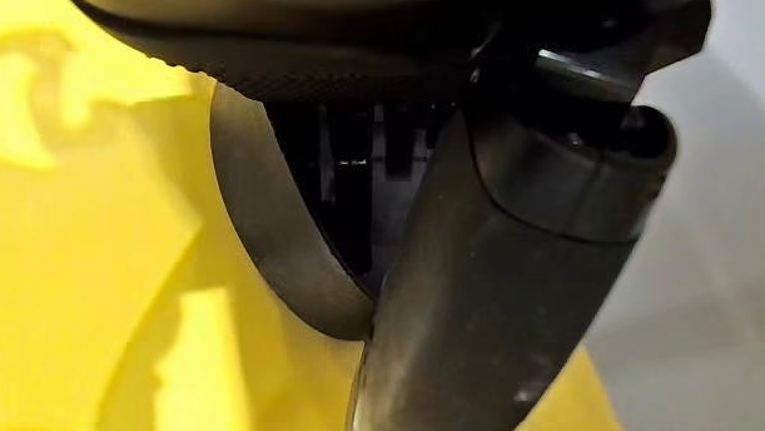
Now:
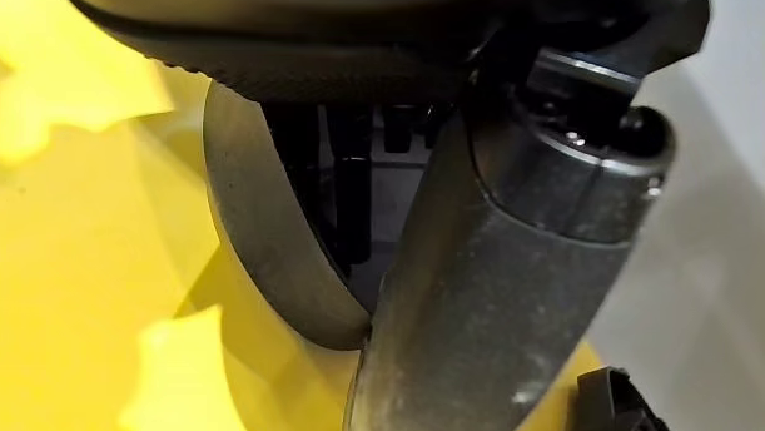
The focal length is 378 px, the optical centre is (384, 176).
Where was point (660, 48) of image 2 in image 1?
on the gripper
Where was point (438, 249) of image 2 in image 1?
on the gripper
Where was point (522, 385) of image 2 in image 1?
on the gripper
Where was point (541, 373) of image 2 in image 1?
on the gripper
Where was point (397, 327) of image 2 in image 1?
on the gripper
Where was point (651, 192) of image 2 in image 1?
on the gripper
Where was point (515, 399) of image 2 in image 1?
on the gripper
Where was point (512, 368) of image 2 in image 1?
on the gripper
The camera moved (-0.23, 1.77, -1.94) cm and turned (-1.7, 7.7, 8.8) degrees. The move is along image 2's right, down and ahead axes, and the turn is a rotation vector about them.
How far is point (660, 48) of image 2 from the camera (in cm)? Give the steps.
Match in image 1: it moves with the camera, so can't triangulate
Depth by eye ≈ 5.2 cm
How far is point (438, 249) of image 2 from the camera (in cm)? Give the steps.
Match in image 1: it moves with the camera, so can't triangulate
Depth by eye ≈ 6.2 cm
